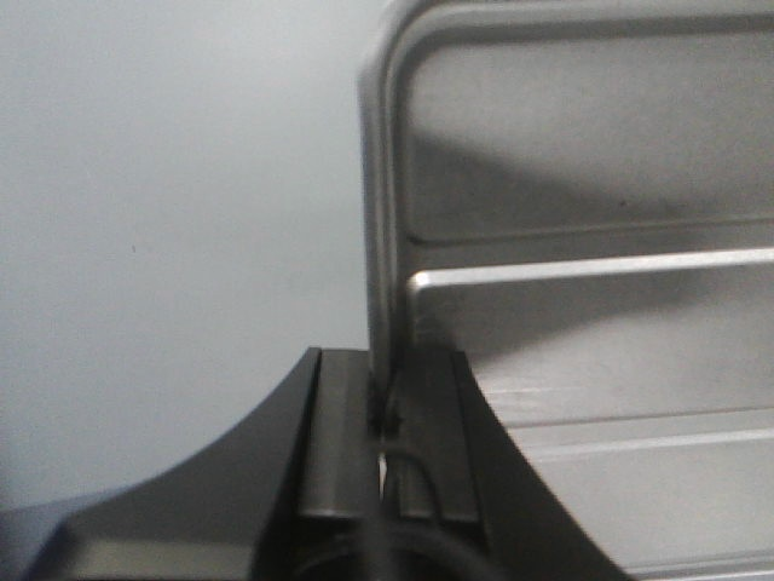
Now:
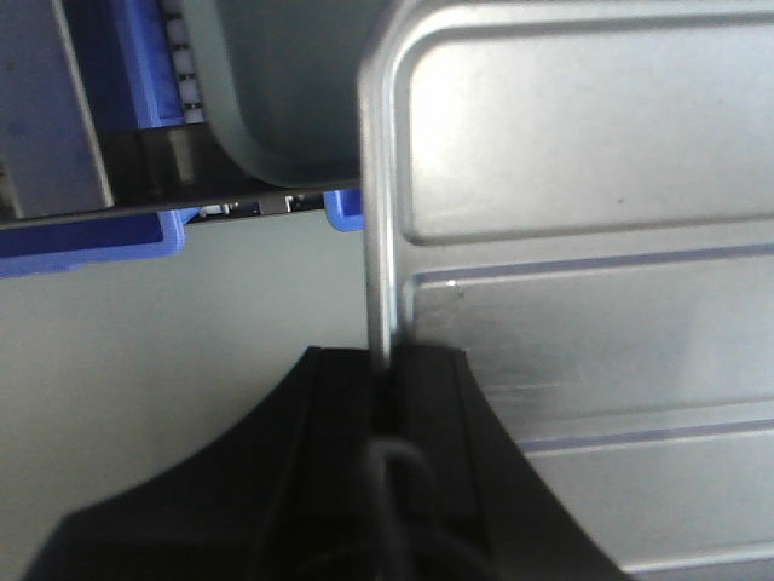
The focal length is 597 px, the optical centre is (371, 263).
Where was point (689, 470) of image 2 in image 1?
[714, 482]
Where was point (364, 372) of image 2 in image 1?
on the gripper
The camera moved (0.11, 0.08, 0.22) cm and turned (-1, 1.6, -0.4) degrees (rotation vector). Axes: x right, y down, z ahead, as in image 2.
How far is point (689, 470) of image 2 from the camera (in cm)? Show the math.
Same point in image 1: (714, 482)
Lens distortion: small
Corrected for the turn = (714, 482) rotated by (1, -1.6, 0.4) degrees = (689, 469)
Disparity in y = 469 − 470 = -1 px, too small to triangulate
Estimated depth ≈ 14.9 cm
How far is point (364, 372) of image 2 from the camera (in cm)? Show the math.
Same point in image 1: it moves with the camera, so can't triangulate
Estimated depth ≈ 10.4 cm
